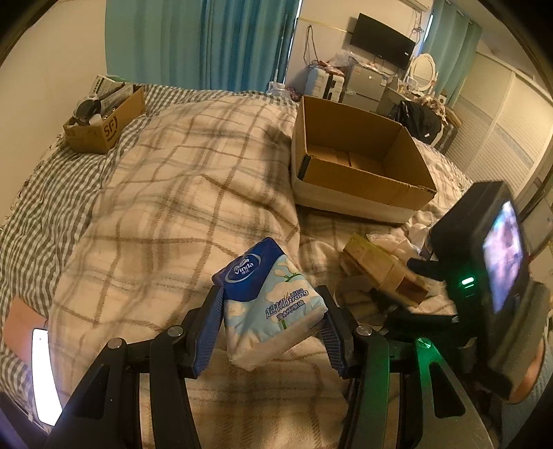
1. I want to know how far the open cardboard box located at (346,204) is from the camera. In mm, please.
roughly 286 mm
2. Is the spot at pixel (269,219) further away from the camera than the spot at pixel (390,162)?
no
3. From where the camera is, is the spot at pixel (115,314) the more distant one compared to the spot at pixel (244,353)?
yes
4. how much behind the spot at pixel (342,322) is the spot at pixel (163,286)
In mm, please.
roughly 66 mm
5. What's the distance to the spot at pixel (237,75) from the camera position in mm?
roughly 1805 mm
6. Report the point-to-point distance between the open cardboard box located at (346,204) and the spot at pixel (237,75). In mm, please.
roughly 2319 mm
